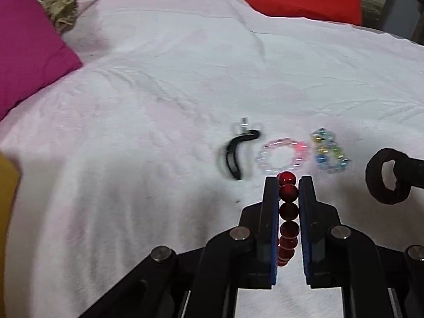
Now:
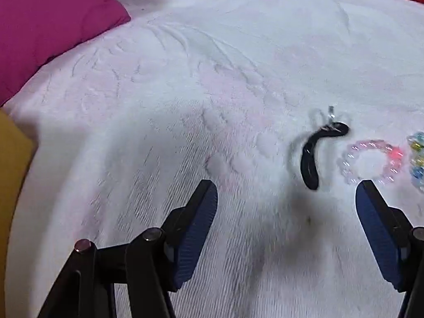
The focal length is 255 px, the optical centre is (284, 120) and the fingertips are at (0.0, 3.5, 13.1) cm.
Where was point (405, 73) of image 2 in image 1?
[311, 85]
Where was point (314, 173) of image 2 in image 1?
[237, 168]
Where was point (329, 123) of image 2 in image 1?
[245, 131]
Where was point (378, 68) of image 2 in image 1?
[287, 85]
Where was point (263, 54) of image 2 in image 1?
[193, 85]
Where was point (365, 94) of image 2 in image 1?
[274, 107]
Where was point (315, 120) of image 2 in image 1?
[235, 131]
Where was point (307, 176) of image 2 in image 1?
[232, 171]
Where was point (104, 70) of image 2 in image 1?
[68, 109]
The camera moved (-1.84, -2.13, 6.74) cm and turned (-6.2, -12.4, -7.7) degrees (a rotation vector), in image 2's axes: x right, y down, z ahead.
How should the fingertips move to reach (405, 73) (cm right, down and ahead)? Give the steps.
In image 1: (311, 85)
Lens distortion: too large to triangulate
Estimated depth ≈ 27.0 cm
Right of the camera ≈ 14.1 cm
Down from the camera ≈ -5.5 cm
From the fingertips = (right, down, depth) - fingertips = (14.1, -5.5, 27.0) - (0.0, 3.5, 13.1) = (14.1, -9.0, 13.9) cm
Between the fingers? no
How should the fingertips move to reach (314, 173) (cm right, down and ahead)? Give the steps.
In image 1: (237, 168)
Lens distortion: small
Corrected for the turn = (237, 168) rotated by (6.2, 12.4, 7.7) degrees = (289, 136)
Disparity in y = 136 - 173 = -37 px
Pixels from centre = 136 - 120 = 16 px
Depth = (focal length × move down - pixels from centre × move ahead) / disparity = (255 × (-2.13) - 16 × 6.74) / (-37) = (-543.15 - 107.84) / (-37) = -650.99 / (-37) = 17.6 cm
Right of the camera = (x - centre x) × depth / focal length = (314 - 284) × 17.6 / 255 = 2.1 cm
Down from the camera = (y - centre y) × depth / focal length = (173 - 120) × 17.6 / 255 = 3.7 cm
From the fingertips = (right, down, depth) - fingertips = (2.1, 3.7, 17.6) - (0.0, 3.5, 13.1) = (2.1, 0.2, 4.5) cm
Between the fingers? no
